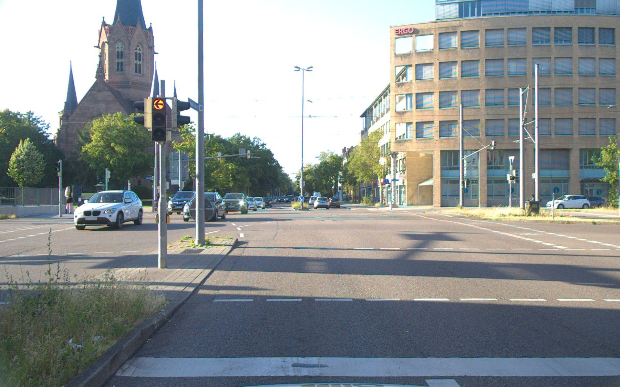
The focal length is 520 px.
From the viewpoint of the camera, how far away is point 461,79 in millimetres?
64584

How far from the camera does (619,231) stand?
19157 mm

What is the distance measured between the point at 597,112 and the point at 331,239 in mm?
59439

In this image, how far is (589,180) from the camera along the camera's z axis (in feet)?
209

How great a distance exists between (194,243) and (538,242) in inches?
387

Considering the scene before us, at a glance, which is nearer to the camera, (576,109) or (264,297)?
(264,297)

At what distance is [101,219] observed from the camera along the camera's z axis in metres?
21.2

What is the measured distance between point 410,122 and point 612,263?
5673 cm

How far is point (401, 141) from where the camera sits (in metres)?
66.9

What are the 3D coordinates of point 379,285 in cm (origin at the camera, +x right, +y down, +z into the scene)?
(104, 147, 841)

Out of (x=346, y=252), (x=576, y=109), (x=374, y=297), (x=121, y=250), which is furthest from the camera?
(x=576, y=109)

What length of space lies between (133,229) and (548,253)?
15586 mm

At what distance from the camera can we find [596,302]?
728cm

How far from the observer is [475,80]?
6426 centimetres

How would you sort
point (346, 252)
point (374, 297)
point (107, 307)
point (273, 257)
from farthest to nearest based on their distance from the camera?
point (346, 252), point (273, 257), point (374, 297), point (107, 307)

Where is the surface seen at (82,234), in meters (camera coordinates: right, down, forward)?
(-8.59, 1.55, 19.25)

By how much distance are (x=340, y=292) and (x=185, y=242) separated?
7874 mm

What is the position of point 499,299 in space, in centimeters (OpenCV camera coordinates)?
(262, 148, 741)

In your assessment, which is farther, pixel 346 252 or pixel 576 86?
pixel 576 86

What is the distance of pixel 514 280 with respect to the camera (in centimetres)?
892

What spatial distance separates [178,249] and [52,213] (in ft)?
87.3

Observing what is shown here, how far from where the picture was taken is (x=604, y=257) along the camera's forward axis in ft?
39.6

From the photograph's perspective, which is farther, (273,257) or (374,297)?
(273,257)
